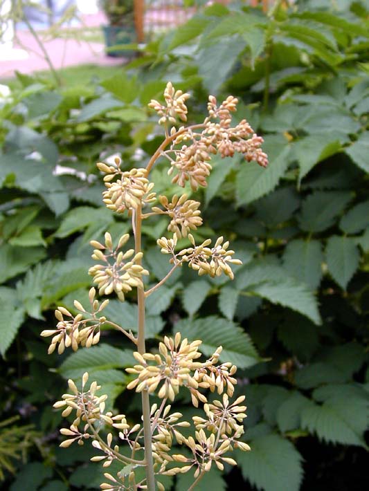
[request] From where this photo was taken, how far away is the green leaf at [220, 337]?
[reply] 75.9 centimeters
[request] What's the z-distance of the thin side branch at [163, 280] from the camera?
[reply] 50.5 centimeters
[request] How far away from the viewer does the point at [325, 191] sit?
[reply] 90.0 centimeters
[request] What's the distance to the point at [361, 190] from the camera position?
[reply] 90.4 centimeters
